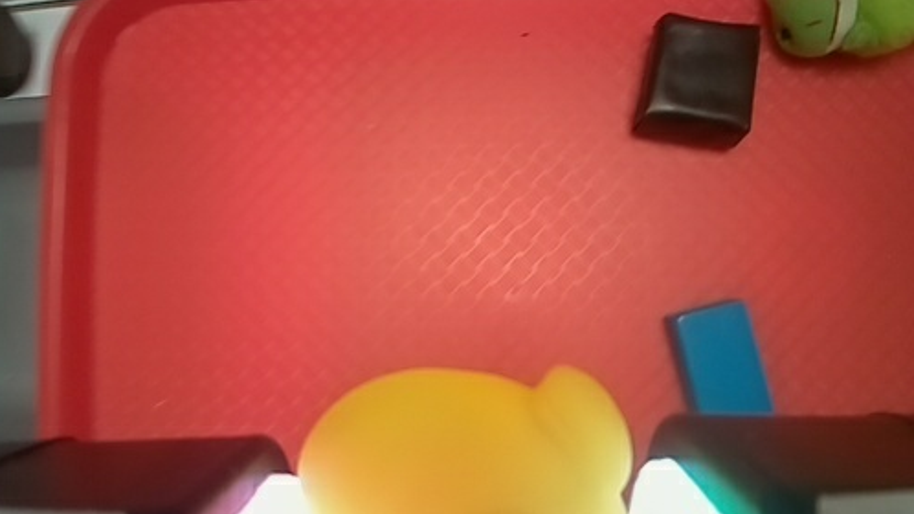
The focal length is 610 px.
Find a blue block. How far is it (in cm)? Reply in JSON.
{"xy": [716, 349], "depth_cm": 23.2}
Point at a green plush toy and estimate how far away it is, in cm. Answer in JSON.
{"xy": [870, 6], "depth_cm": 21.8}
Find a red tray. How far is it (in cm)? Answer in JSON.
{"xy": [340, 162], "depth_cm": 26.0}
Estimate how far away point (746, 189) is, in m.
0.247
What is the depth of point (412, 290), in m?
0.254
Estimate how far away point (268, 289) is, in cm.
25.9
